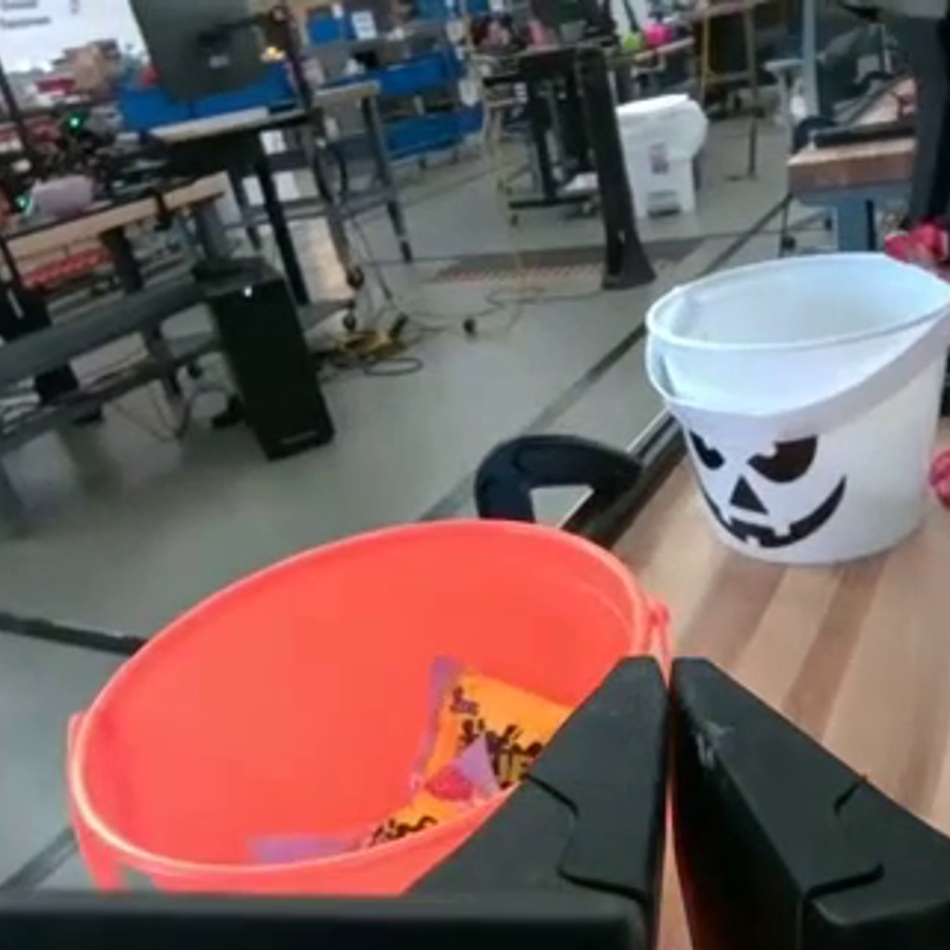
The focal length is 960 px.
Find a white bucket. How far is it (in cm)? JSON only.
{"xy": [803, 415], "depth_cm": 41.1}
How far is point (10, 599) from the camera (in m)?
2.62
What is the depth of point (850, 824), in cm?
6.7
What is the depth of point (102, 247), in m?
3.64
